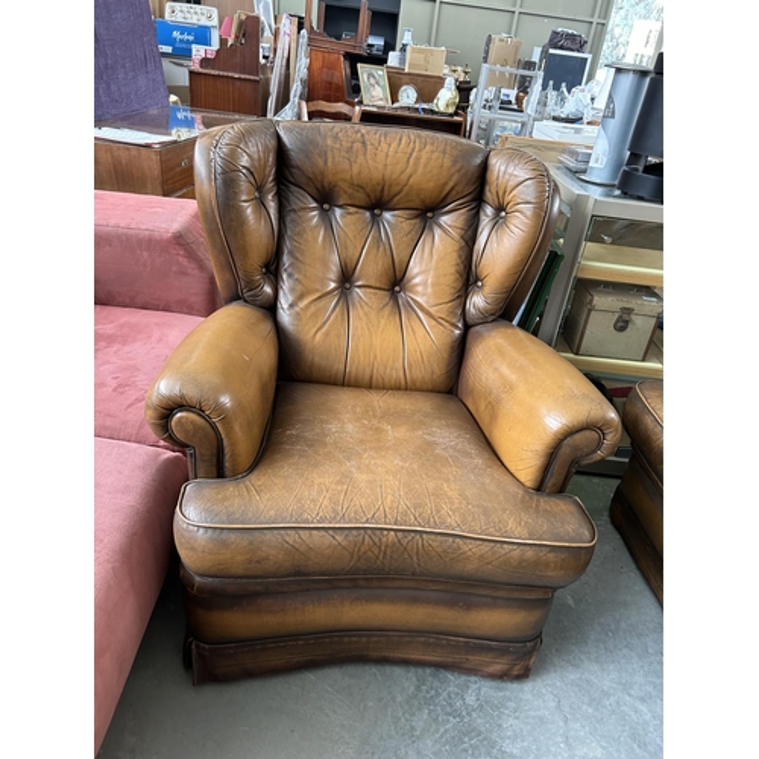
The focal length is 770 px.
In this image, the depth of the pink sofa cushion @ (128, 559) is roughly 1.22 m.
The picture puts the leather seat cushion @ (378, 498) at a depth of 1.29 m.
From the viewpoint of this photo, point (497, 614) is 1.38 m away.
